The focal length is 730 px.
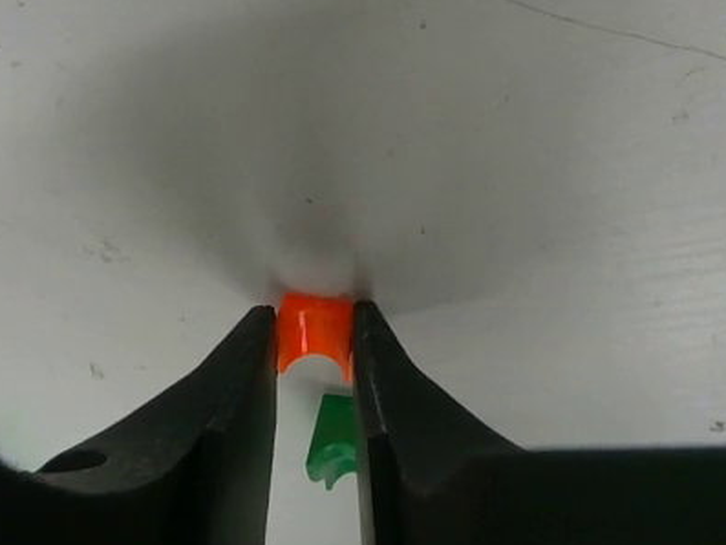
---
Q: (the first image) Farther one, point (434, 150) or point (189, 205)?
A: Point (189, 205).
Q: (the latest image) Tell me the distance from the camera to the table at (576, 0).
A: ~94 mm.
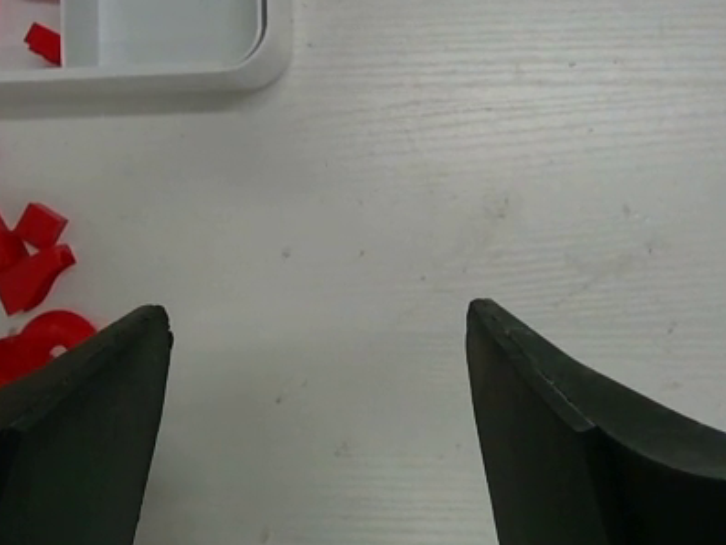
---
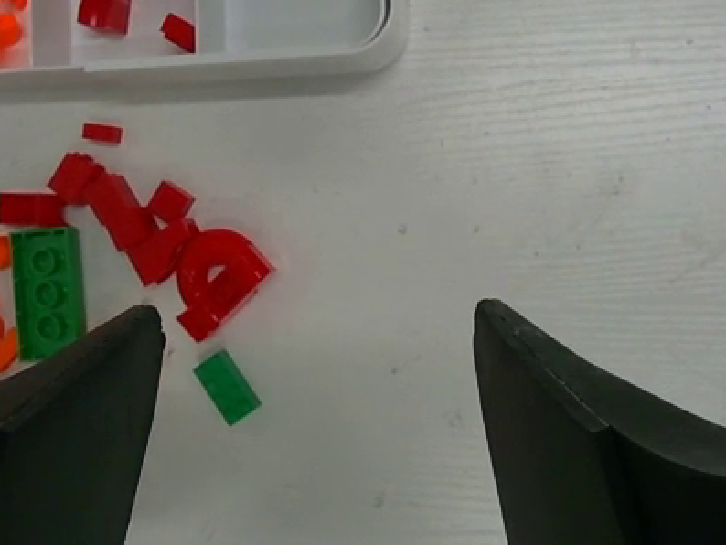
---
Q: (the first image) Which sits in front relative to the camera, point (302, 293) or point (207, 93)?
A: Point (207, 93).
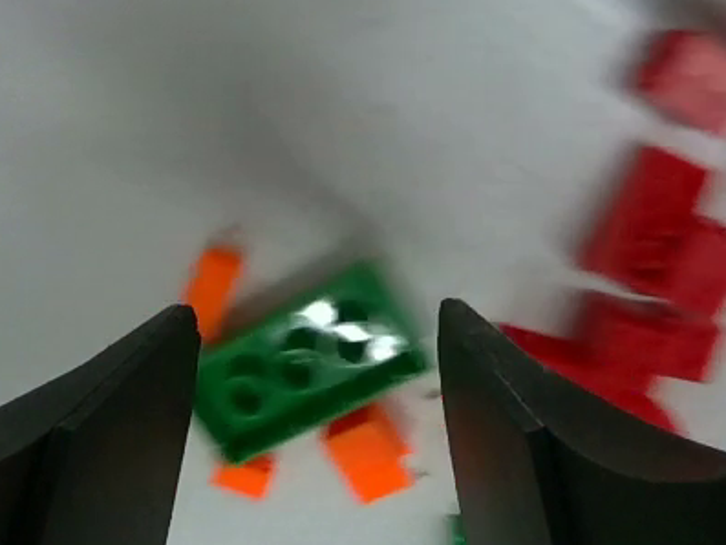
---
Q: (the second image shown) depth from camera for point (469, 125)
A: ~306 mm.
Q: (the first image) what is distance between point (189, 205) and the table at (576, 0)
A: ~79 mm.
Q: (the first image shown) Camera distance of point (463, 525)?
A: ~33 mm.
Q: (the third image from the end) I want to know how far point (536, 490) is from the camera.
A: ~99 mm.
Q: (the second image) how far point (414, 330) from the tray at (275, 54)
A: ~129 mm.
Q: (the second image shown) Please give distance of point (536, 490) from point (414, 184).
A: ~220 mm.
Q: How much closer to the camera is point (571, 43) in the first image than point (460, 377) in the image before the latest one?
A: 229 mm.
